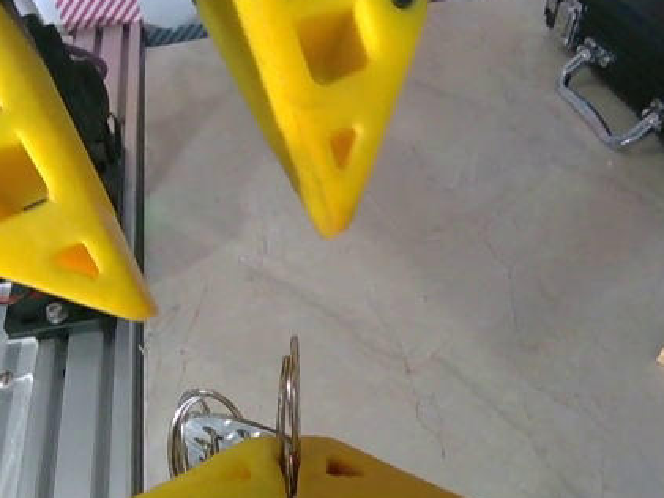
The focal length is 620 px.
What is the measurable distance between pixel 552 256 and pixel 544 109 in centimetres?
16.3

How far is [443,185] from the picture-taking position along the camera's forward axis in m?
0.460

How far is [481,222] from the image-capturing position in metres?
0.433

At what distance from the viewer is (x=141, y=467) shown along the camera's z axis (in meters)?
0.320

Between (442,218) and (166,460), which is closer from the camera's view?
(166,460)

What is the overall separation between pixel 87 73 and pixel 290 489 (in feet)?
1.117

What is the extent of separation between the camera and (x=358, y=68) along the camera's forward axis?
93 millimetres

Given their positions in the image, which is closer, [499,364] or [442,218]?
[499,364]

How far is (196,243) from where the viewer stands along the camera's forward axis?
0.428m

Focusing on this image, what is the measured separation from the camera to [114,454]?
0.324 metres

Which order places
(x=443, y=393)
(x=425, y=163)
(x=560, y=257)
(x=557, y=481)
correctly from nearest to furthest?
(x=557, y=481)
(x=443, y=393)
(x=560, y=257)
(x=425, y=163)

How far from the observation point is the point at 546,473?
313 millimetres

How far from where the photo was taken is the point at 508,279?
398 millimetres

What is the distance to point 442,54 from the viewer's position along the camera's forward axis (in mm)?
584

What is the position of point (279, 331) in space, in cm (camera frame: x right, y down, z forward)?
(-3.2, 5.0, 37.6)

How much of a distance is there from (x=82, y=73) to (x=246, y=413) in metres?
0.218

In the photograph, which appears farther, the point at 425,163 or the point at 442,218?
the point at 425,163

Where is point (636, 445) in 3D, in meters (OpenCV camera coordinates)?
(0.152, 0.098, 0.322)

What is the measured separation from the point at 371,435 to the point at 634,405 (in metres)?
0.139

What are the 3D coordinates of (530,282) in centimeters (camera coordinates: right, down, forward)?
(12.3, 2.1, 39.6)

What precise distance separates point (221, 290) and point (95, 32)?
0.407 metres

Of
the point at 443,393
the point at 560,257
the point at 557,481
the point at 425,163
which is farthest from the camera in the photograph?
the point at 425,163

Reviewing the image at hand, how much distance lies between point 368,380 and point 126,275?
0.910 ft
